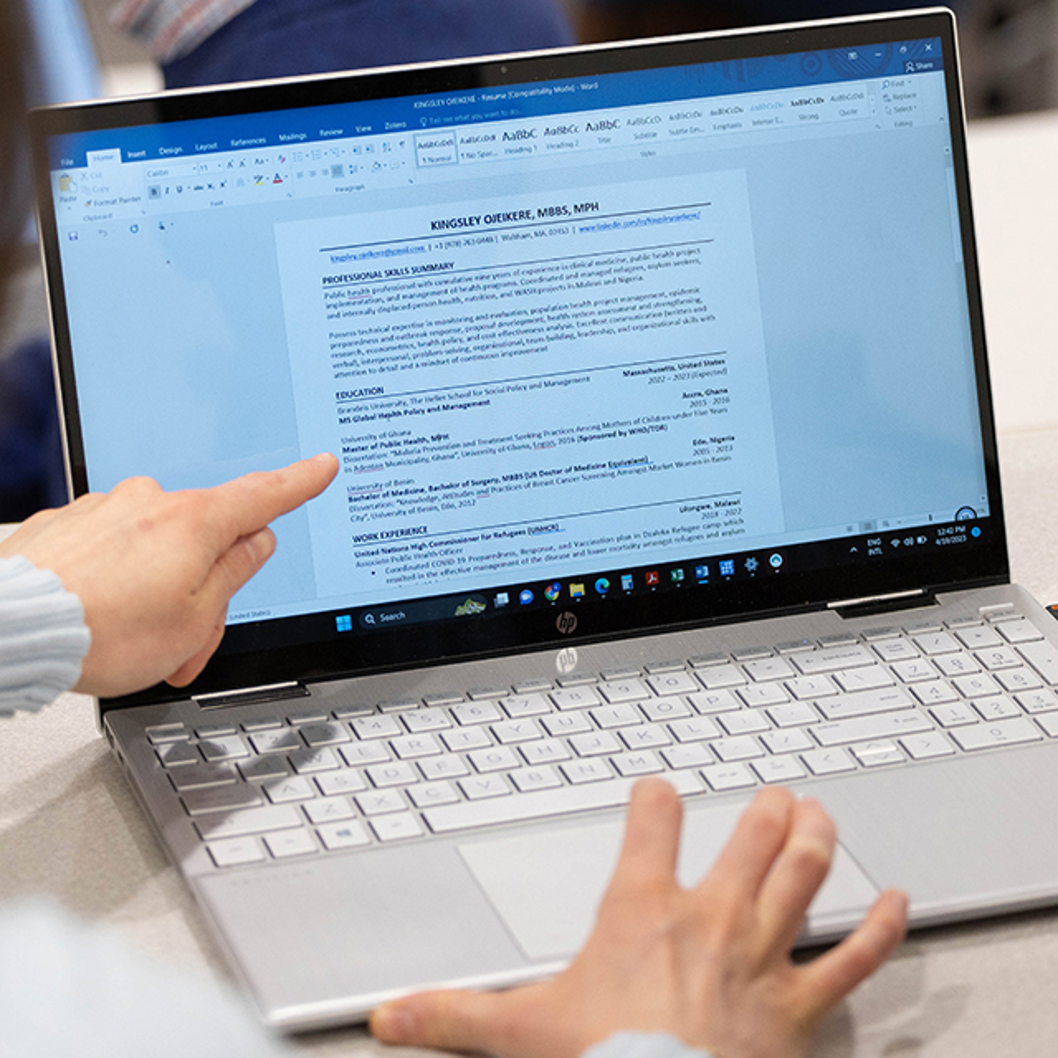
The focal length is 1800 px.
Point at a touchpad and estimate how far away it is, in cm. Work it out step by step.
Pixel: (589, 860)
Edges: (480, 880), (867, 876)
Size in pixels = √((867 - 480)² + (880 - 876)²) = 387 px
Physical size ≈ 12.2 cm
Depth = focal length × physical size / size in pixels = 1800 × 12.2 / 387 = 56.7 cm
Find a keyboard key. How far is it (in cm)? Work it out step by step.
Pixel: (546, 804)
Edges: (427, 820), (698, 781)
Size in pixels = √((698 - 427)² + (820 - 781)²) = 274 px
Physical size ≈ 9.1 cm
Depth = focal length × physical size / size in pixels = 1800 × 9.1 / 274 = 59.8 cm
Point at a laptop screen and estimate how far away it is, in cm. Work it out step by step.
Pixel: (546, 331)
Edges: (57, 331), (976, 338)
Size in pixels = √((976 - 57)² + (338 - 331)²) = 919 px
Physical size ≈ 34.2 cm
Depth = focal length × physical size / size in pixels = 1800 × 34.2 / 919 = 67.0 cm
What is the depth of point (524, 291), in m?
0.666
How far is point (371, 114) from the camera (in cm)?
65.8
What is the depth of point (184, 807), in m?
0.597
